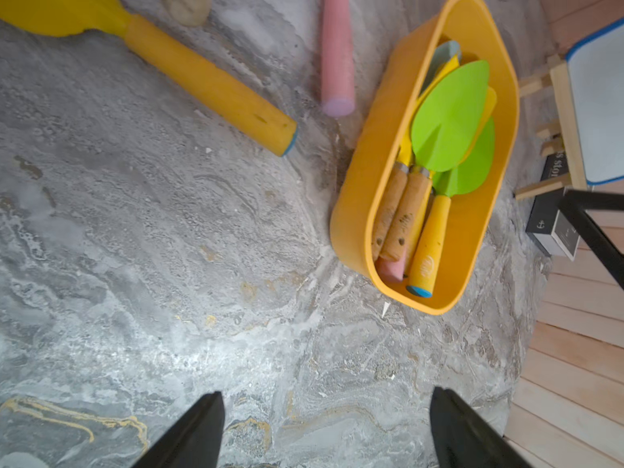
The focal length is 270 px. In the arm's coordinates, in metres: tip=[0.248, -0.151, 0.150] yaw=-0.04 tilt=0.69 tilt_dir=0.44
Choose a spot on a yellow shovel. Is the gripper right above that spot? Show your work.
Yellow shovel: at (42, 16)
Where the gripper would land: (220, 293)
Offset right in the image ~ -0.073 m
Offset up in the image ~ 0.144 m
Image right, in the arm's axes = (cos(yaw), sin(yaw)) = (cos(-0.04), sin(-0.04)) = (0.999, -0.040)
Image up, in the arm's axes = (-sin(yaw), cos(yaw)) = (0.040, 0.999)
Move = offset right * image right + offset up * image up = -0.073 * (0.999, -0.040) + 0.144 * (0.040, 0.999) = (-0.067, 0.147) m
New position = tip + move = (0.248, -0.151) + (-0.067, 0.147) = (0.181, -0.004) m
Length of the move = sqrt((-0.067)**2 + 0.147**2) = 0.162 m
Lined up (within 0.02 m)? 0.162 >= 0.02, so no
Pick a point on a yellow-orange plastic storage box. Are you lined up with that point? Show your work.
Yellow-orange plastic storage box: at (462, 23)
Where the gripper would land: (220, 293)
Offset right in the image ~ 0.199 m
Offset up in the image ~ 0.204 m
Image right, in the arm's axes = (cos(yaw), sin(yaw)) = (cos(-0.04), sin(-0.04)) = (0.999, -0.040)
Image up, in the arm's axes = (-sin(yaw), cos(yaw)) = (0.040, 0.999)
Move = offset right * image right + offset up * image up = 0.199 * (0.999, -0.040) + 0.204 * (0.040, 0.999) = (0.207, 0.196) m
New position = tip + move = (0.248, -0.151) + (0.207, 0.196) = (0.455, 0.045) m
Length of the move = sqrt(0.207**2 + 0.196**2) = 0.285 m
Lined up (within 0.02 m)? 0.285 >= 0.02, so no
